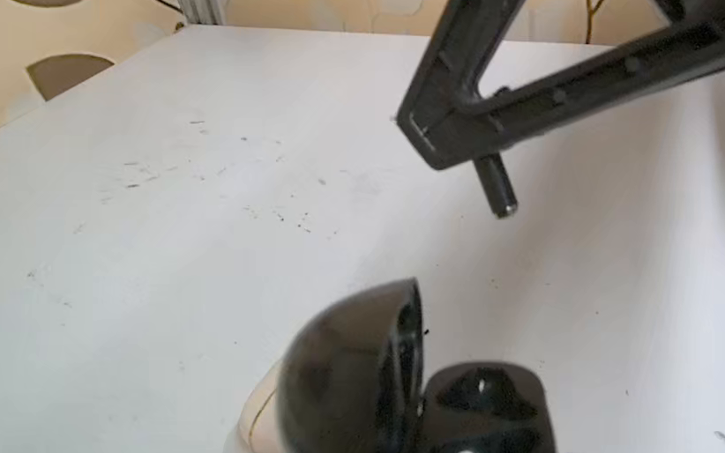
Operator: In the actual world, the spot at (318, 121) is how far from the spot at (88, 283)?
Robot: Approx. 21.4 centimetres
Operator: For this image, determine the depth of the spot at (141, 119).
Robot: Approx. 60.4 centimetres
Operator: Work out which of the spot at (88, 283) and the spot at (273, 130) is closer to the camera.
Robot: The spot at (88, 283)
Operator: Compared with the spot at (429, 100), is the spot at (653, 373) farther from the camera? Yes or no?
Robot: Yes
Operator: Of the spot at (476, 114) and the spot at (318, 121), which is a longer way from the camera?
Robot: The spot at (318, 121)
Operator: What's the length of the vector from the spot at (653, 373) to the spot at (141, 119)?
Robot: Approx. 50.2 centimetres
